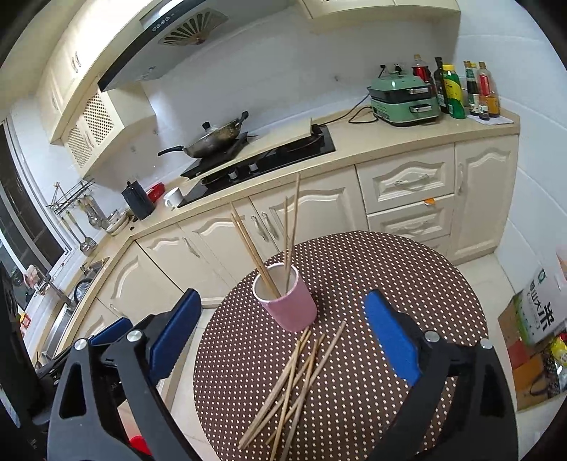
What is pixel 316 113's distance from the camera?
1.076m

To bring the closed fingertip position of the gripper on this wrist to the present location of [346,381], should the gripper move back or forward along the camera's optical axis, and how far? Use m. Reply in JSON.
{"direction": "forward", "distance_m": 0.134}

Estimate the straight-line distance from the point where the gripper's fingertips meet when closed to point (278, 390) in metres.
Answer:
0.269

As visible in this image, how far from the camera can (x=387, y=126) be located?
74.1 centimetres

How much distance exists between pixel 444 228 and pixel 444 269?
61.8 cm

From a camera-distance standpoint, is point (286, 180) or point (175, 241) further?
point (175, 241)

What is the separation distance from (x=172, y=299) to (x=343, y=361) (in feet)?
4.119

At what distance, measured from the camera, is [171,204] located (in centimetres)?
96.1

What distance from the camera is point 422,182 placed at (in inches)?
26.46

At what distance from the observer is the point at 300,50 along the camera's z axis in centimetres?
84.7

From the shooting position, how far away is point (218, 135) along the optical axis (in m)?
0.864

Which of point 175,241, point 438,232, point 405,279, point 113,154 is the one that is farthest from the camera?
point 113,154

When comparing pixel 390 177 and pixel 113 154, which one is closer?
pixel 390 177

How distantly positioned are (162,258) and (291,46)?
1378mm

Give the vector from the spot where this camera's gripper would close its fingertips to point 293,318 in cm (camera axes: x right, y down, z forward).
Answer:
(1.6, 11.0, 21.4)

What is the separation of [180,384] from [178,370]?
10.0cm

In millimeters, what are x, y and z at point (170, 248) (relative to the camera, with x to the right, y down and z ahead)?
(-601, 91, 1056)

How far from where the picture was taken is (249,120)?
1.140 meters

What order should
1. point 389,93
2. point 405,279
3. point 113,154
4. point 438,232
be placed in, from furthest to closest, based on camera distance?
point 113,154, point 438,232, point 389,93, point 405,279

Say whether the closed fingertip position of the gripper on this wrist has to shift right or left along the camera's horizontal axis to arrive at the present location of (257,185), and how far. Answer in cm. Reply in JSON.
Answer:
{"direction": "left", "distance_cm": 9.3}

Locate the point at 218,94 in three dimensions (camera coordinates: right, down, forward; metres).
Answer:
(-0.372, -0.785, 1.041)

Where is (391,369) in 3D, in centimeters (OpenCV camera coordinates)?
(16.2, 20.7, 24.8)

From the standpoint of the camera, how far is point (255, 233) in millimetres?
922

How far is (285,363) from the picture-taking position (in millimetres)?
327

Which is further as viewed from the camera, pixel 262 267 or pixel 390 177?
pixel 390 177

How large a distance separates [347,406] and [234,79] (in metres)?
1.381

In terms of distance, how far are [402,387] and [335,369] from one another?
0.367 ft
